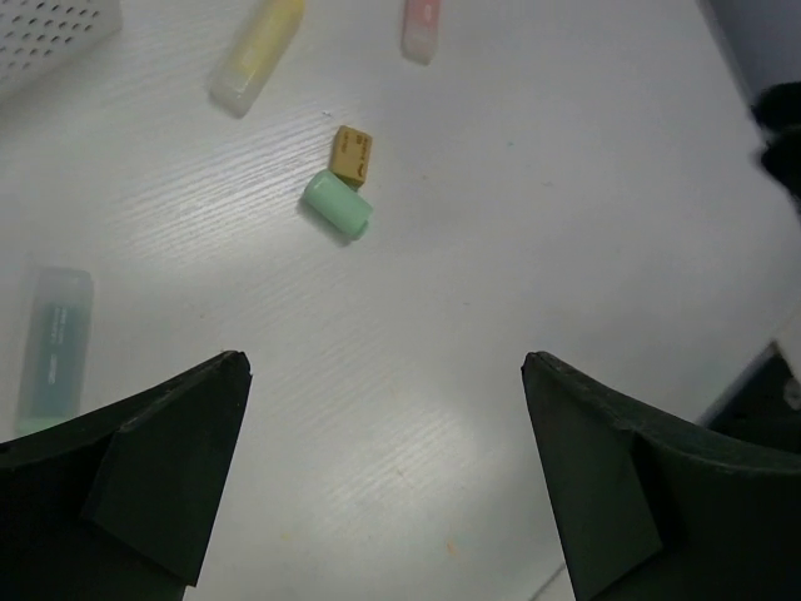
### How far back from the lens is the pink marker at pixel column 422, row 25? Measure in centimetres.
34

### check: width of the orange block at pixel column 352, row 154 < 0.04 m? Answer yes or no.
yes

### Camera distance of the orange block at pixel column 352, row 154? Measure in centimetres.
31

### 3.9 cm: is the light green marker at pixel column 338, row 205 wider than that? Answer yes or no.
no

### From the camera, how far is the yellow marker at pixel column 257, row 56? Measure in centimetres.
29

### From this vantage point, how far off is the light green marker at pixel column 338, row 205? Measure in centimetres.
29

